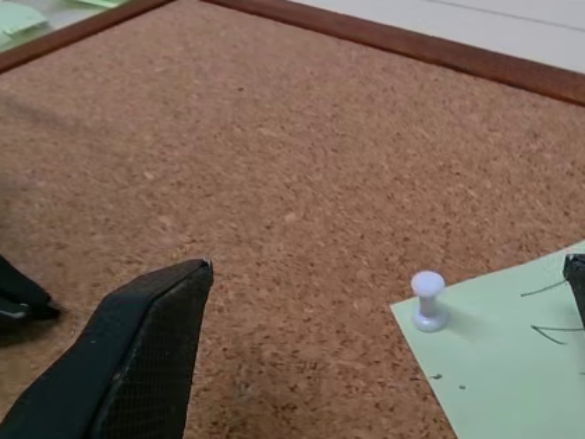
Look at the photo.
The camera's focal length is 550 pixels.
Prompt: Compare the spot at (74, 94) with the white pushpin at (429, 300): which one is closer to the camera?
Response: white pushpin at (429, 300)

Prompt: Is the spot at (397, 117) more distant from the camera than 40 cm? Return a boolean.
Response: false

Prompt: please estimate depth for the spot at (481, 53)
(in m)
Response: 0.204

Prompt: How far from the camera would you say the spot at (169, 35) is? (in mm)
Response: 266

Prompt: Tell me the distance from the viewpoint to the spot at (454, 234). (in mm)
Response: 136

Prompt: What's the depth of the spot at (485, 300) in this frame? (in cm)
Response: 11.9

